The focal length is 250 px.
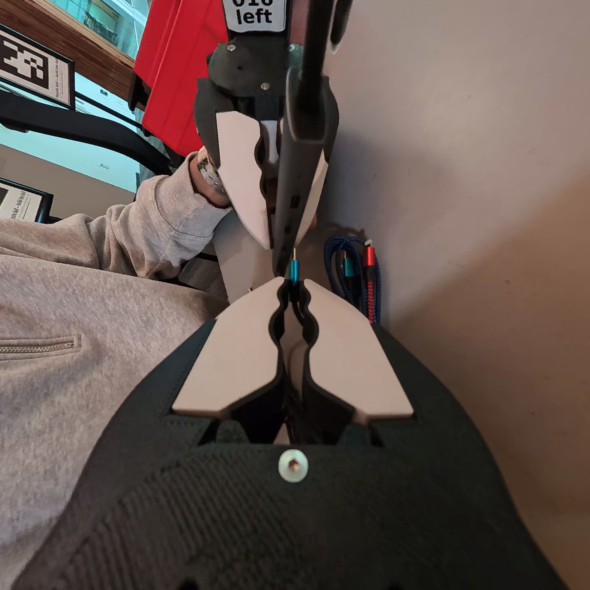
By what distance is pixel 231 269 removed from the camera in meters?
0.325

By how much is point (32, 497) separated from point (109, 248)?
29.6cm

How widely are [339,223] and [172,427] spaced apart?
0.628 feet

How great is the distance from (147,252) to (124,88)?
5.600 feet

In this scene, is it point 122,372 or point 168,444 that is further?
point 122,372

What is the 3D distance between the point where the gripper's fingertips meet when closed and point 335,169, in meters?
0.137

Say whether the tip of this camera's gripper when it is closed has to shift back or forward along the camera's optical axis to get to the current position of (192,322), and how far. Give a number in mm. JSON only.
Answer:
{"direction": "forward", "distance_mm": 162}

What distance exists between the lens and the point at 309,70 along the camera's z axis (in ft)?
0.209

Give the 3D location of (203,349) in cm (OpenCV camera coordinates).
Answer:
(-3.1, 1.8, 8.3)

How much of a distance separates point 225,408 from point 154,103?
16.00 inches

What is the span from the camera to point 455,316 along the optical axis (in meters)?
0.146

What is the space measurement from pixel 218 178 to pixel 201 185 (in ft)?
0.101

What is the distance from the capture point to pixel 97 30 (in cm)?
386.1

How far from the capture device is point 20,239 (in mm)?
294

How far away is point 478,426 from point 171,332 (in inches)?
11.81

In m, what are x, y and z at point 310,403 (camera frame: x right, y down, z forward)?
(0.005, 0.033, 0.076)

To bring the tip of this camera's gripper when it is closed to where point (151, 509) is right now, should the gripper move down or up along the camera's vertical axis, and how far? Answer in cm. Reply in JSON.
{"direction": "down", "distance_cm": 4.5}

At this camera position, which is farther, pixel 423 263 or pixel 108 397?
pixel 108 397

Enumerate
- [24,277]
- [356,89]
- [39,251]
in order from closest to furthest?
[356,89] → [24,277] → [39,251]

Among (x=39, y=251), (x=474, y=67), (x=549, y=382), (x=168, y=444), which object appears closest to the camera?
(x=168, y=444)

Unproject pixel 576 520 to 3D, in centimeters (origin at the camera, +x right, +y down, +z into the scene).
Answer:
(12.1, 9.6, 10.6)

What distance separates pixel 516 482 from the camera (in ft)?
0.393

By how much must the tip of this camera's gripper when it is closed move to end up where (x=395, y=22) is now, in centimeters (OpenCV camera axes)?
(8.1, -21.2, 5.4)

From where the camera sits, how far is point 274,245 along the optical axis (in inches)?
5.57

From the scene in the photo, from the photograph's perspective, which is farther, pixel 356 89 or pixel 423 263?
pixel 356 89

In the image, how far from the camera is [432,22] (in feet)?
0.584

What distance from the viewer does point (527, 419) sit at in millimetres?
120
